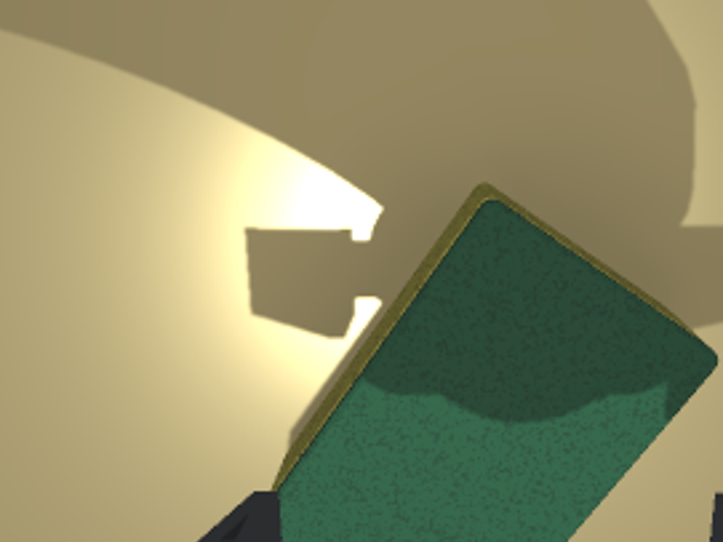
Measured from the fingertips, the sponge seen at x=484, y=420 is 1.3 in away.
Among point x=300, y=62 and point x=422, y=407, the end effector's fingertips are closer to point x=422, y=407.
